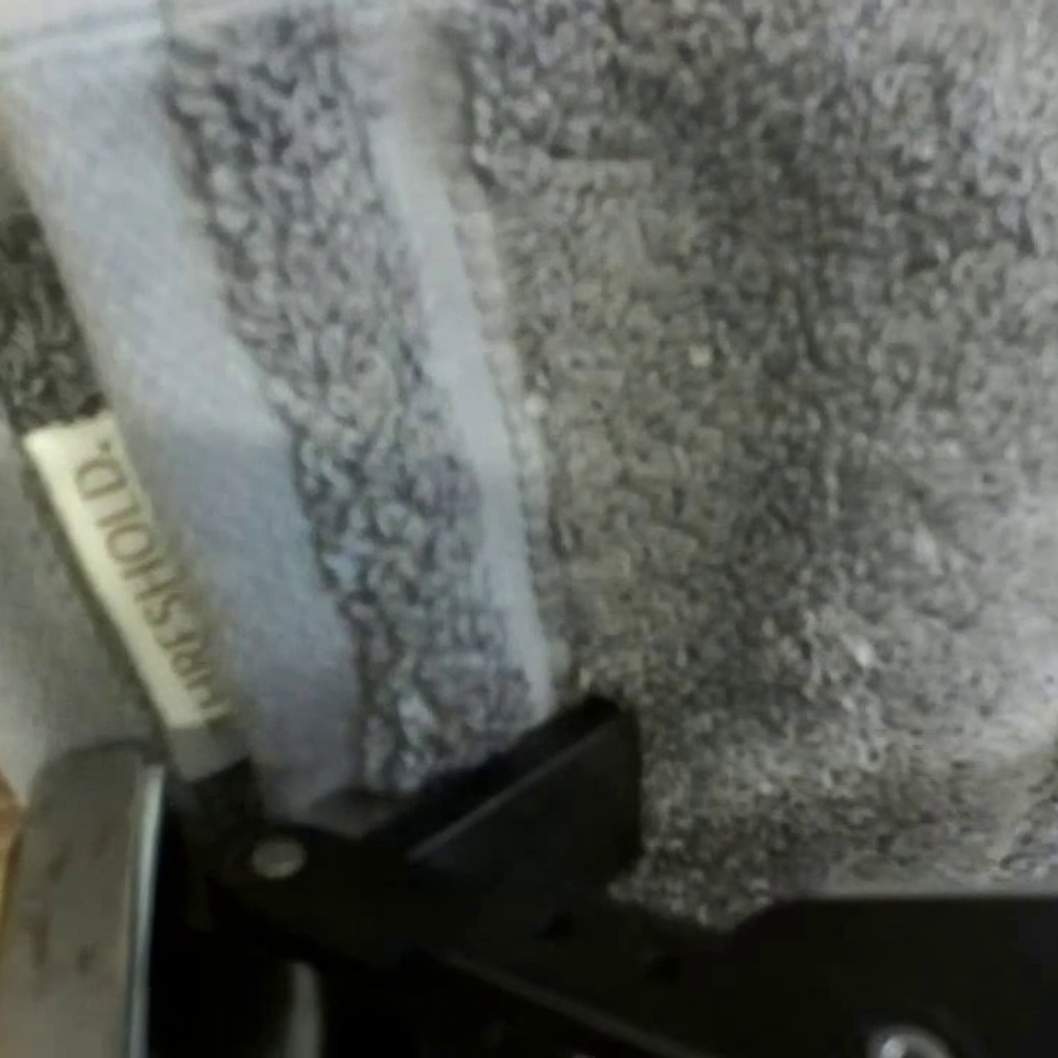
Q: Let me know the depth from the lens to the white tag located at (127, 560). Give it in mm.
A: The camera is 106 millimetres from the white tag located at (127, 560).
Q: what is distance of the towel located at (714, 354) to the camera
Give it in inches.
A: It's about 4.9 inches away.
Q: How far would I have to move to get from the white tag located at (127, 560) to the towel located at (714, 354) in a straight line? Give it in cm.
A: Roughly 6.6 centimetres.
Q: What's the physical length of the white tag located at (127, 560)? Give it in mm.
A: Roughly 34 millimetres at its longest.
